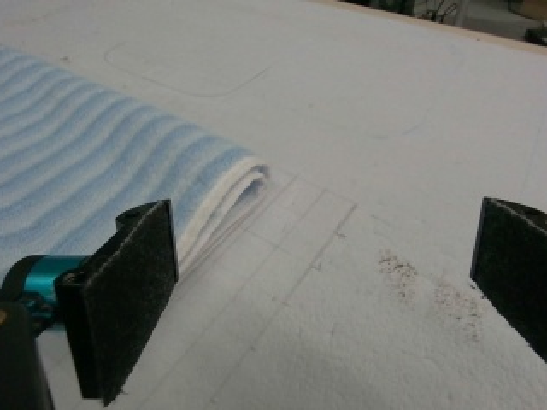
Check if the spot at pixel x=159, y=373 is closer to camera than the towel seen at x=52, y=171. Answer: Yes.
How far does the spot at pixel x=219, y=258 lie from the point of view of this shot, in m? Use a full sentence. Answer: The range from the camera to the spot at pixel x=219, y=258 is 0.179m.
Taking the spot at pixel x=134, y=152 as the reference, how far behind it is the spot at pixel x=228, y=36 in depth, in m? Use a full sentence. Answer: The range offset of the spot at pixel x=228, y=36 beyond the spot at pixel x=134, y=152 is 0.139m.
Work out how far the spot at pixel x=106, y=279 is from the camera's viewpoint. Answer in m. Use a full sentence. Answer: The camera sees the spot at pixel x=106, y=279 at a depth of 0.071m.
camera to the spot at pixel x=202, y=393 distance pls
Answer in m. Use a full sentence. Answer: From where the picture was taken, the spot at pixel x=202, y=393 is about 0.137m away.
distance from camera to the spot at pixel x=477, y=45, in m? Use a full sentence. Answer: The spot at pixel x=477, y=45 sits 0.336m from the camera.
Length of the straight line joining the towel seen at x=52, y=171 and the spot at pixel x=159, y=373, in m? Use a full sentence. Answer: The actual distance between the towel seen at x=52, y=171 and the spot at pixel x=159, y=373 is close to 0.143m.
